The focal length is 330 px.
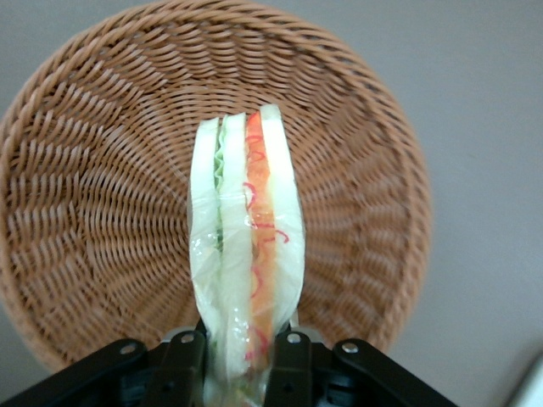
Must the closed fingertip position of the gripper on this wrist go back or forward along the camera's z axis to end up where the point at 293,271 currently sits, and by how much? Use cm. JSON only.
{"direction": "back", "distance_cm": 2.8}

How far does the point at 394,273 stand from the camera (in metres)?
0.23

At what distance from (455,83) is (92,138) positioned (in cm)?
28.7

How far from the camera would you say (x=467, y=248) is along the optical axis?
0.28 meters

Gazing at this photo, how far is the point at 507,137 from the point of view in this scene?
0.27 meters

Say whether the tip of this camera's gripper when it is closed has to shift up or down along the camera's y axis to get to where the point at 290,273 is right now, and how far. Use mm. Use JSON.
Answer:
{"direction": "up", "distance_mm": 26}

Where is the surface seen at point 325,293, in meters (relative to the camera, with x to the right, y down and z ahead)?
(0.042, 0.069, 0.265)

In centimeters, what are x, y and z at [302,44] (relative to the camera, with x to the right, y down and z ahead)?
(1.8, -10.0, 20.1)

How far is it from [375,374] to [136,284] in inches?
8.51

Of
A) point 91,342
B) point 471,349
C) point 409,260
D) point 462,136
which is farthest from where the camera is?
point 471,349

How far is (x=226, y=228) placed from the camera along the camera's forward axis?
143 millimetres

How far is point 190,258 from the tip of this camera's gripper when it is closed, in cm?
4.5

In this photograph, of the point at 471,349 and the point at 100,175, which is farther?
the point at 471,349

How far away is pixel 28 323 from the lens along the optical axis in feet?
0.72

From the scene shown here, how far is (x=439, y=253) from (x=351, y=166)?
11.4cm

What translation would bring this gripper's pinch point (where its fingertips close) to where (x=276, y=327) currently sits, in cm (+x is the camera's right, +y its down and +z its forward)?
(1.3, -0.8, -4.1)

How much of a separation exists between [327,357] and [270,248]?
0.05 meters

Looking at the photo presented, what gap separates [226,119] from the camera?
0.591 ft

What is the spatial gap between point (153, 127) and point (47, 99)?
0.218ft

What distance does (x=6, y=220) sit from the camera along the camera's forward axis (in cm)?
21.3

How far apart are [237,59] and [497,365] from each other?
1.128 feet

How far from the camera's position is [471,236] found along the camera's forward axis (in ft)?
0.93

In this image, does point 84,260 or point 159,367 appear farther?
point 84,260

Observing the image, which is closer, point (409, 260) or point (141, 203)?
point (409, 260)

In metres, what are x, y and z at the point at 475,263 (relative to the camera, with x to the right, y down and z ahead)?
(0.176, 0.048, 0.285)

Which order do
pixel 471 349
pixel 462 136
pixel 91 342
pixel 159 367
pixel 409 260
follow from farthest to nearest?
pixel 471 349, pixel 462 136, pixel 91 342, pixel 409 260, pixel 159 367

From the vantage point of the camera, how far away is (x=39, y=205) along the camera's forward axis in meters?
0.23
